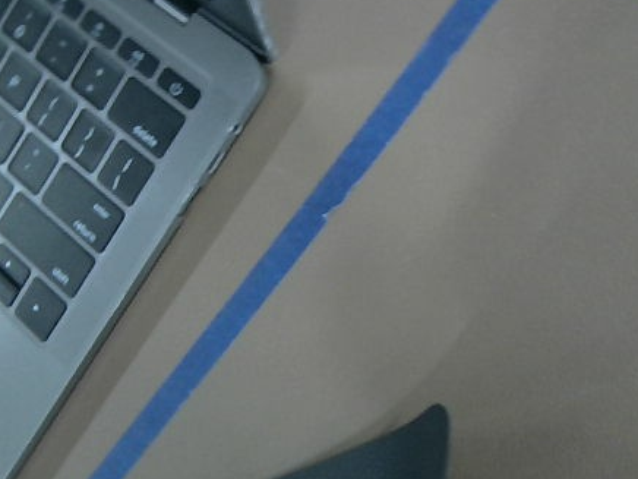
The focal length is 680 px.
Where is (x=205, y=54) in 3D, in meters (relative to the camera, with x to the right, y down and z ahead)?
(-0.035, -0.057, 0.215)

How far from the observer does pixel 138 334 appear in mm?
228

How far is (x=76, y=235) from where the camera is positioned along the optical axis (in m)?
0.228

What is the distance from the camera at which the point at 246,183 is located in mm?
216

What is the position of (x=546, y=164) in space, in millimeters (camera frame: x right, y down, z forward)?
(62, -20, 182)

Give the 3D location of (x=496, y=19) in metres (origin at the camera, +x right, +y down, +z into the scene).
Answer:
(0.050, -0.062, 0.190)

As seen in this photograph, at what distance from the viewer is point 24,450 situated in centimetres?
23.2

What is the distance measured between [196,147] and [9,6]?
0.311 ft

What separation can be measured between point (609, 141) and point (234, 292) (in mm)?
118

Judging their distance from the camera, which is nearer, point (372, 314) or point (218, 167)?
point (372, 314)

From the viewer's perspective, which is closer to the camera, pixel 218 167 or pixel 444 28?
pixel 444 28

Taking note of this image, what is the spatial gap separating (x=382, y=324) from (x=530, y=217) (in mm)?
52

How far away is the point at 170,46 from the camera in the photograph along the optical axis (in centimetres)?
22.0

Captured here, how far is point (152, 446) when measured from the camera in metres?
0.222

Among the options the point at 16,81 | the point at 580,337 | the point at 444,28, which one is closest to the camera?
the point at 580,337

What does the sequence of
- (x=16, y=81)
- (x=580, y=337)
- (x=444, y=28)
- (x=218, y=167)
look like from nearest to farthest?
1. (x=580, y=337)
2. (x=444, y=28)
3. (x=218, y=167)
4. (x=16, y=81)

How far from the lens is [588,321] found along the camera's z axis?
0.175 meters

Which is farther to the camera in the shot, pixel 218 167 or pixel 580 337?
pixel 218 167

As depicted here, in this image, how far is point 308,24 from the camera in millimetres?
212

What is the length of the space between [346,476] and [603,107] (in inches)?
4.96

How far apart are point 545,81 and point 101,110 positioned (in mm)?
140

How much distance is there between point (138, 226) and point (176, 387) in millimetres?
54

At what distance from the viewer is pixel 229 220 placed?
21.8 centimetres
